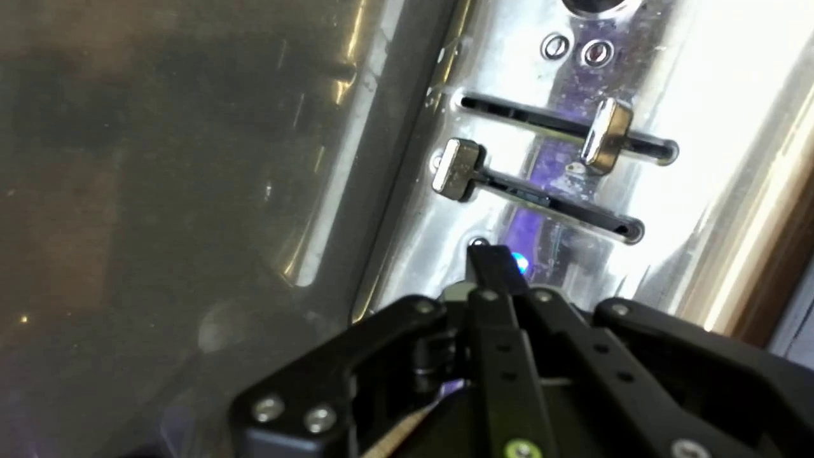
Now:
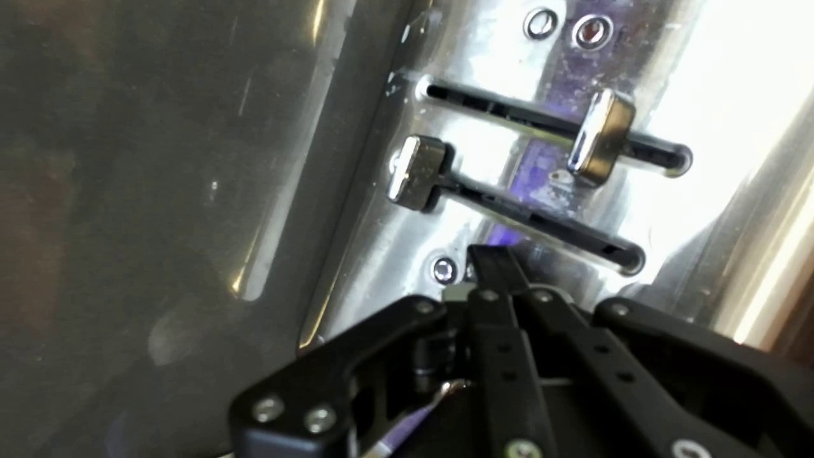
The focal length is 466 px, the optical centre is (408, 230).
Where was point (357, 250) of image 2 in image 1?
[402, 237]
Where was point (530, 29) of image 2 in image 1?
[547, 51]
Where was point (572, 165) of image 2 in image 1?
[584, 158]
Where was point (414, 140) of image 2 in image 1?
[455, 142]
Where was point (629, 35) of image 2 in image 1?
[627, 56]
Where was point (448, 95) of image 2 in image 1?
[475, 105]
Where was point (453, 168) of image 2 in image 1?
[484, 164]
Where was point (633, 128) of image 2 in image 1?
[632, 128]
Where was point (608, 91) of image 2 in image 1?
[611, 100]
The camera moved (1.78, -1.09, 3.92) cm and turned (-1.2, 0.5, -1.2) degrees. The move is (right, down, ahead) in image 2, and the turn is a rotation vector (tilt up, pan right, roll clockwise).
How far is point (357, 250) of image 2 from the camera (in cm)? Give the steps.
Same point in image 1: (402, 237)
Lens distortion: small
With the camera's turn undone = (402, 237) rotated by (1.2, -0.5, 1.2) degrees = (398, 227)
Disparity in x = 398 − 357 = 41 px
Pixels from centre = 398 − 408 = -10 px
Depth = (focal length × move right − pixels from centre × move ahead) / disparity = (466 × 1.78 − (-10) × 3.92) / 41 = (829.48 − (-39.2)) / 41 = 868.68 / 41 = 21.2 cm
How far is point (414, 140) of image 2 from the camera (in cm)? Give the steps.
Same point in image 1: (455, 142)
Lens distortion: small
With the camera's turn undone = (455, 142) rotated by (1.2, -0.5, 1.2) degrees = (453, 133)
Disparity in x = 453 − 414 = 39 px
Pixels from centre = 453 − 408 = 45 px
Depth = (focal length × move right − pixels from centre × move ahead) / disparity = (466 × 1.78 − 45 × 3.92) / 39 = (829.48 − 176.4) / 39 = 653.08 / 39 = 16.7 cm
